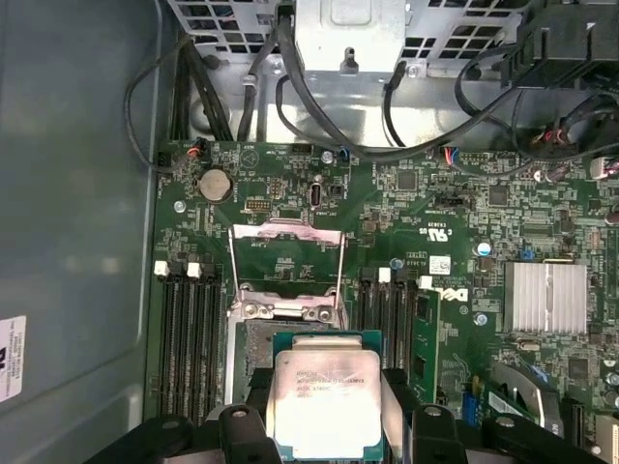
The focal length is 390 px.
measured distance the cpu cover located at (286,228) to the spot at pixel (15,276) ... 0.143 m.
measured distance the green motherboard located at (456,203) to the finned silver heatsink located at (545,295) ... 0.075 m.
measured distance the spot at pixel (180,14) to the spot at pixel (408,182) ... 0.168 m.
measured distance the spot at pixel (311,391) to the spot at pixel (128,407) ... 0.144 m.
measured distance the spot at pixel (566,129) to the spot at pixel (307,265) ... 0.179 m.
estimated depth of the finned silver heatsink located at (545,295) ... 0.225 m.
